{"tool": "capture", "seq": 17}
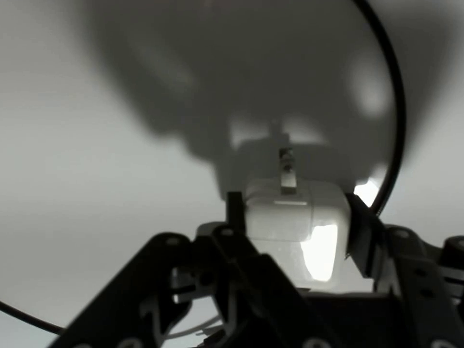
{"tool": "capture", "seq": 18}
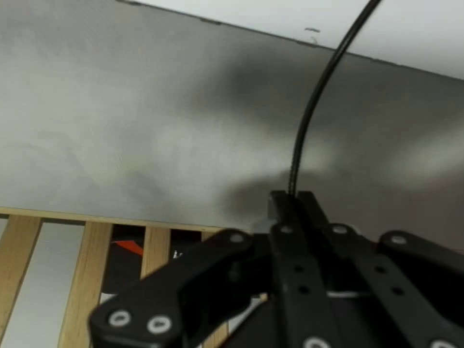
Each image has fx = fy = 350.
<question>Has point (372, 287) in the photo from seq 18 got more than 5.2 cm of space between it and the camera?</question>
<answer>Yes.</answer>
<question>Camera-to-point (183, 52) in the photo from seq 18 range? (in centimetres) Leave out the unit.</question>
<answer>16.7</answer>
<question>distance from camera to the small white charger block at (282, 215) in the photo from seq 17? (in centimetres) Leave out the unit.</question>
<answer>14.4</answer>
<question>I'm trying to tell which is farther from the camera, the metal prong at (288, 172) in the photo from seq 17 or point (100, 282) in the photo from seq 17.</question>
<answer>point (100, 282) in the photo from seq 17</answer>
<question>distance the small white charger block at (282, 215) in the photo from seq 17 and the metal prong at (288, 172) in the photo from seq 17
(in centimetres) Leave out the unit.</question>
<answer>1.9</answer>
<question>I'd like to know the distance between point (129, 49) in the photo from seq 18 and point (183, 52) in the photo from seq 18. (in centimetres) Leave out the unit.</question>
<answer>2.4</answer>
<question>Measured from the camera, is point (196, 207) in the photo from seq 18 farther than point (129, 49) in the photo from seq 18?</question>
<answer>Yes.</answer>
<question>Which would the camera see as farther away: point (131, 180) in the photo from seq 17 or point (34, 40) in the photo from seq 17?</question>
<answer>point (131, 180) in the photo from seq 17</answer>
